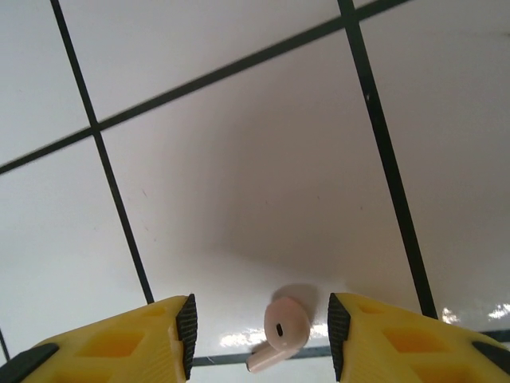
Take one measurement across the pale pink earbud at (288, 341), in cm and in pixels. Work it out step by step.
Physical size ≈ 1.3 cm
Opposite edges: (265, 333), (302, 346)
Size in pixels = sqrt((302 - 265)^2 + (346 - 333)^2) = 39 px
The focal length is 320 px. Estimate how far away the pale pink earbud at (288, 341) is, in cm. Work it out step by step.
Distance = focal length * physical size / size in pixels = 320 * 1.3 / 39 = 10.7 cm
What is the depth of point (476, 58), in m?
0.082
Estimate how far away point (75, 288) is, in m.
0.140
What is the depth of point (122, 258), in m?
0.129
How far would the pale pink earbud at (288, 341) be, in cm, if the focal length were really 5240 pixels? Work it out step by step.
Distance = focal length * physical size / size in pixels = 5240 * 1.3 / 39 = 174.7 cm
